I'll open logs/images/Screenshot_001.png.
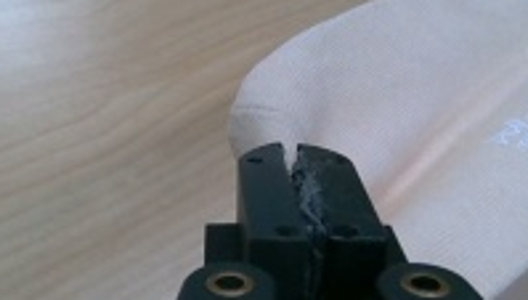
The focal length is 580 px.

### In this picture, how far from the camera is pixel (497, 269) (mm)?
112 millimeters

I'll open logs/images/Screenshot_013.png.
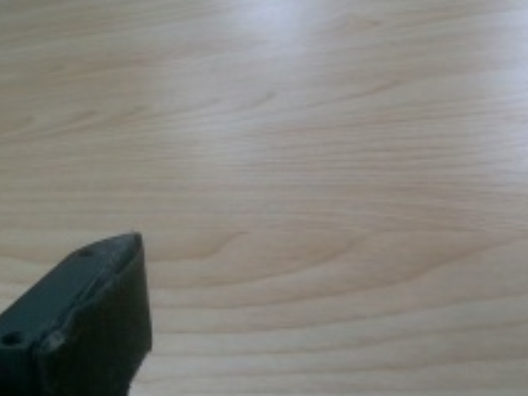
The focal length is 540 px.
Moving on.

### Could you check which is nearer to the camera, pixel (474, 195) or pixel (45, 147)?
pixel (474, 195)

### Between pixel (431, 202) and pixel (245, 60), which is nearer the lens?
pixel (431, 202)

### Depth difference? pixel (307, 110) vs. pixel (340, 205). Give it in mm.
55 millimeters

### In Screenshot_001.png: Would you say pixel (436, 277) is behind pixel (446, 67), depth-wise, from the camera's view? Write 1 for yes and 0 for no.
0

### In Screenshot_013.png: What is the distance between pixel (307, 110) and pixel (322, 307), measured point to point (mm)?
118 millimeters

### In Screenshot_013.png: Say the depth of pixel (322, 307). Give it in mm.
178 millimeters

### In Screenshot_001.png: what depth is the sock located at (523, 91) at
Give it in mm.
157 millimeters

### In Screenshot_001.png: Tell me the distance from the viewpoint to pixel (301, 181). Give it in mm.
101 millimeters

